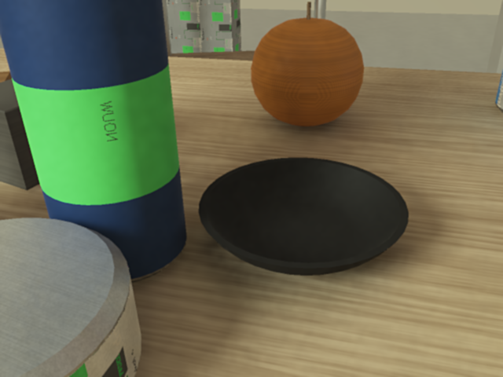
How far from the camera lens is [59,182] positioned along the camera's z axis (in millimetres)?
168

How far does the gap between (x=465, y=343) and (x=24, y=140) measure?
222 millimetres

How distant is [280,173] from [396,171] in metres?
0.072

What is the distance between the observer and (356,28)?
3.569m

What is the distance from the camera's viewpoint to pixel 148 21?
154 mm

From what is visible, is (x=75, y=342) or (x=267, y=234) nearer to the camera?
(x=75, y=342)

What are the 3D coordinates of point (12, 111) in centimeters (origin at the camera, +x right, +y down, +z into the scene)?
(-11.8, -3.8, 24.2)

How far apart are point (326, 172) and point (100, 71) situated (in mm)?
127

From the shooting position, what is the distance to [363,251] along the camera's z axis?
19.7 cm

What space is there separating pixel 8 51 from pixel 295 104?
178 mm

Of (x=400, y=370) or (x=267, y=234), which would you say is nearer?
(x=400, y=370)

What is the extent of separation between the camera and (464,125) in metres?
0.326

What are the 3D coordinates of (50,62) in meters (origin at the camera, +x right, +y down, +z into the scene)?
(-0.060, -0.038, 0.145)

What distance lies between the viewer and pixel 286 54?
0.949ft

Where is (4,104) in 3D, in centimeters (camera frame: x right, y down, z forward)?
(-12.6, -4.3, 24.8)

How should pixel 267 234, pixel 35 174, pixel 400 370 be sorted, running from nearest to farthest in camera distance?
pixel 400 370, pixel 267 234, pixel 35 174

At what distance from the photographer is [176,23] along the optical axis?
1385mm

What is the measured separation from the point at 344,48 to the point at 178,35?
1.193 m

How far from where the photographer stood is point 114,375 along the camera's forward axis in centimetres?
13.5

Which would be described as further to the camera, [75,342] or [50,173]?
[50,173]

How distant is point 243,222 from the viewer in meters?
0.222

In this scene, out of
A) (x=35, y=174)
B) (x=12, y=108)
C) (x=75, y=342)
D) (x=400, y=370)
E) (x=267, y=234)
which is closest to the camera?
(x=75, y=342)
